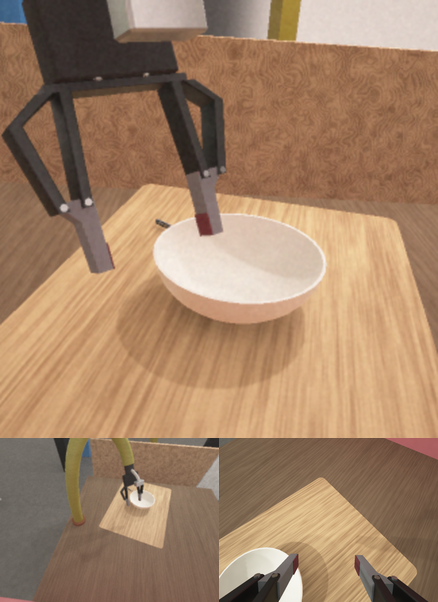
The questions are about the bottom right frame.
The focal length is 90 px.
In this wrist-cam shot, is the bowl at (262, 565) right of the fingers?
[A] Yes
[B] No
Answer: B
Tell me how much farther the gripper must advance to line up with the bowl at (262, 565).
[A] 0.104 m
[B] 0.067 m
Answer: A
